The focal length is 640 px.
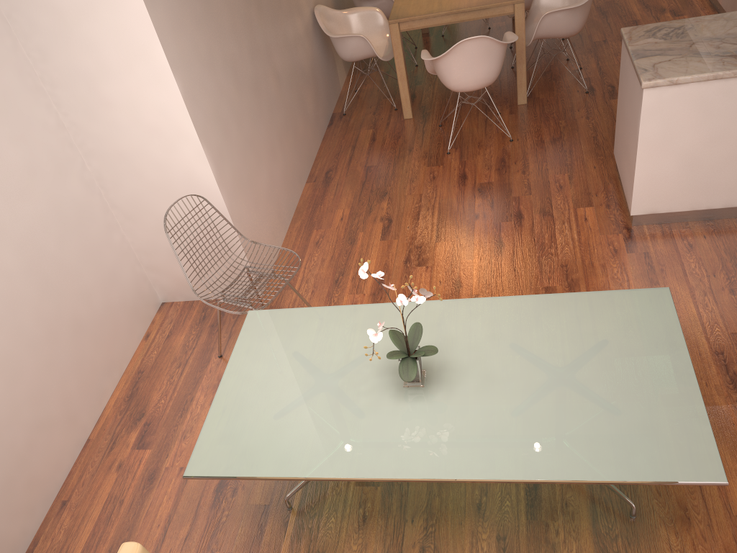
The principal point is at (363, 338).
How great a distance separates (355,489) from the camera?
9.43 feet

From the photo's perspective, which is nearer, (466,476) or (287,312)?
(466,476)

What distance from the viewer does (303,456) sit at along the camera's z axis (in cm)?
235

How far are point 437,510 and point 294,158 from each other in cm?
305

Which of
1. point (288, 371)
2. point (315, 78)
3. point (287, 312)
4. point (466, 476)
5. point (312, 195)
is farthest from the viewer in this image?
point (315, 78)

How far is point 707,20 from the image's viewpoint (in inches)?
141

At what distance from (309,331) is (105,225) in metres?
1.62

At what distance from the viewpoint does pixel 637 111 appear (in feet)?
11.2

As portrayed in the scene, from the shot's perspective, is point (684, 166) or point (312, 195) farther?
point (312, 195)

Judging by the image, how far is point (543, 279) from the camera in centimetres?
364

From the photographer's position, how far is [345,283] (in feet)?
13.1

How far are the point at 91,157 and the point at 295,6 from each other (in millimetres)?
2356

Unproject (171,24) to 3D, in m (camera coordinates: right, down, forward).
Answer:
(-0.94, -1.53, 3.10)

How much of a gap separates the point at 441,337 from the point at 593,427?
73 cm

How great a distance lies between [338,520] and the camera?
2.78 meters

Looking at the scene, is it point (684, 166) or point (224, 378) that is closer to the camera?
point (224, 378)

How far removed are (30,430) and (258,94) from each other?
2477mm

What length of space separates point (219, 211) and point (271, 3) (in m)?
1.92

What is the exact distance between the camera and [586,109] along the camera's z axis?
195 inches

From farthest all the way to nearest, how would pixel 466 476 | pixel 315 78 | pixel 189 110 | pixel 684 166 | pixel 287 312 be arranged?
pixel 315 78 > pixel 684 166 > pixel 189 110 > pixel 287 312 > pixel 466 476

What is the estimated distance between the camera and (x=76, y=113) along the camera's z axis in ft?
10.9

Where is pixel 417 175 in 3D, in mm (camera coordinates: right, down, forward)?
(399, -1217, 4748)

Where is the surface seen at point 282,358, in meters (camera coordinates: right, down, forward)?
(-0.35, 0.09, 2.76)
